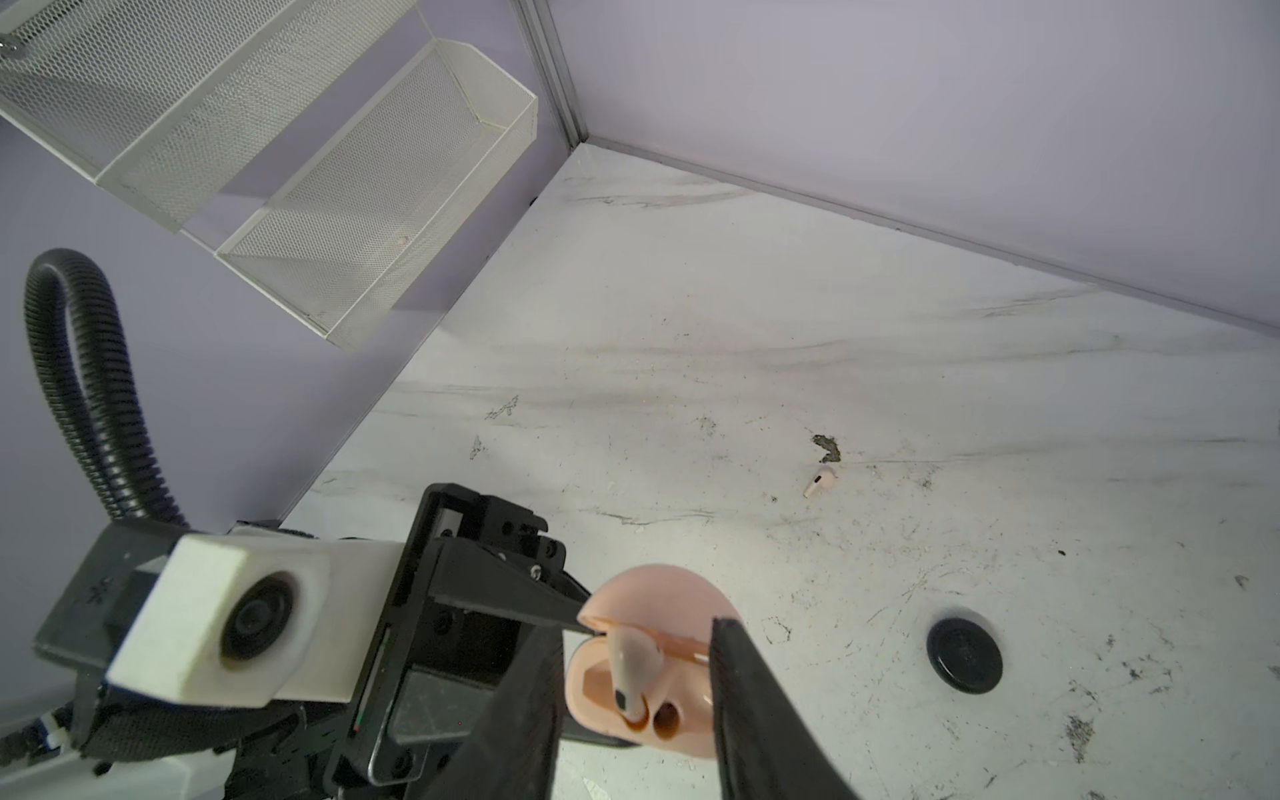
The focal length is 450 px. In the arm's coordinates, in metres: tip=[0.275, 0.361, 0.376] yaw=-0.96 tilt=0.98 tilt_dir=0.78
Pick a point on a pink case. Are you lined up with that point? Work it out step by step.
Pink case: at (665, 734)
Where the gripper would land if lowered straight down: (731, 652)
Error right in the picture ≈ 0.000 m
Error up in the picture ≈ -0.019 m
Picture right, in the arm's axes = (cos(yaw), sin(yaw)) = (cos(-0.96), sin(-0.96)) = (0.574, -0.819)
Picture up, in the arm's axes = (-sin(yaw), cos(yaw)) = (0.819, 0.574)
Move = error right * picture right + error up * picture up = 0.000 * (0.574, -0.819) + (-0.019) * (0.819, 0.574) = (-0.016, -0.011) m
Target = tip + move = (0.275, 0.361) + (-0.016, -0.011) = (0.259, 0.350) m
Distance to move = sqrt((-0.016)^2 + (-0.011)^2) = 0.019 m
Lined up (within 0.02 m)? 0.019 < 0.02, so yes
